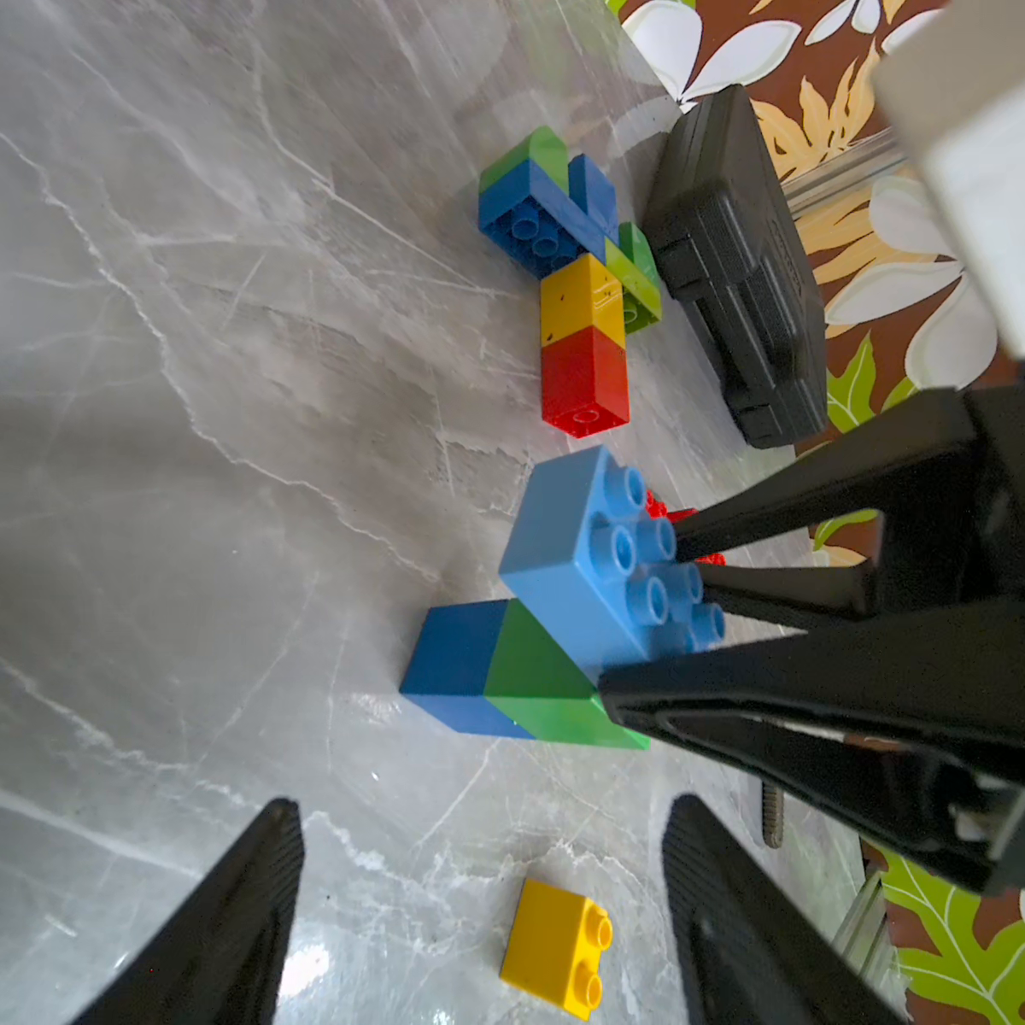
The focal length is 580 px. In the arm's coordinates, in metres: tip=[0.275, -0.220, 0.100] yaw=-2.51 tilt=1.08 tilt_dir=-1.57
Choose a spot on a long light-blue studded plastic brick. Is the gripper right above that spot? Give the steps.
Long light-blue studded plastic brick: pixel (592, 571)
Where the gripper would land: (234, 789)
Error right in the picture ≈ 0.017 m
Error up in the picture ≈ 0.042 m
Picture right, in the arm's axes = (cos(yaw), sin(yaw)) = (cos(-2.51), sin(-2.51)) = (-0.807, -0.590)
Picture up, in the arm's axes = (-sin(yaw), cos(yaw)) = (0.590, -0.807)
Move = error right × picture right + error up × picture up = 0.017 × (-0.807, -0.590) + 0.042 × (0.590, -0.807) = (0.011, -0.044) m
Goal = tip + move = (0.275, -0.220) + (0.011, -0.044) = (0.286, -0.264) m
Length of the move = √(0.011² + (-0.044)²) = 0.045 m
Lined up (within 0.02 m)? 0.045 ≥ 0.02, so no
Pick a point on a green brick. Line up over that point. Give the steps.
Green brick: pixel (541, 688)
Where the gripper would land: (234, 789)
Error right in the picture ≈ 0.054 m
Error up in the picture ≈ 0.023 m
Picture right, in the arm's axes = (cos(yaw), sin(yaw)) = (cos(-2.51), sin(-2.51)) = (-0.807, -0.590)
Picture up, in the arm's axes = (-sin(yaw), cos(yaw)) = (0.590, -0.807)
Move = error right × picture right + error up × picture up = 0.054 × (-0.807, -0.590) + 0.023 × (0.590, -0.807) = (-0.030, -0.050) m
Goal = tip + move = (0.275, -0.220) + (-0.030, -0.050) = (0.245, -0.270) m
Length of the move = √((-0.030)² + (-0.050)²) = 0.058 m
Lined up already (within 0.02 m)? 0.058 ≥ 0.02, so no
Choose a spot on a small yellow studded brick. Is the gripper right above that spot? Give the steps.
Small yellow studded brick: pixel (564, 927)
Where the gripper would land: (234, 789)
Error right in the picture ≈ 0.117 m
Error up in the picture ≈ -0.051 m
Picture right, in the arm's axes = (cos(yaw), sin(yaw)) = (cos(-2.51), sin(-2.51)) = (-0.807, -0.590)
Picture up, in the arm's axes = (-sin(yaw), cos(yaw)) = (0.590, -0.807)
Move = error right × picture right + error up × picture up = 0.117 × (-0.807, -0.590) + (-0.051) × (0.590, -0.807) = (-0.125, -0.028) m
Goal = tip + move = (0.275, -0.220) + (-0.125, -0.028) = (0.150, -0.248) m
Length of the move = √((-0.125)² + (-0.028)²) = 0.128 m
Lined up (within 0.02 m)? 0.128 ≥ 0.02, so no
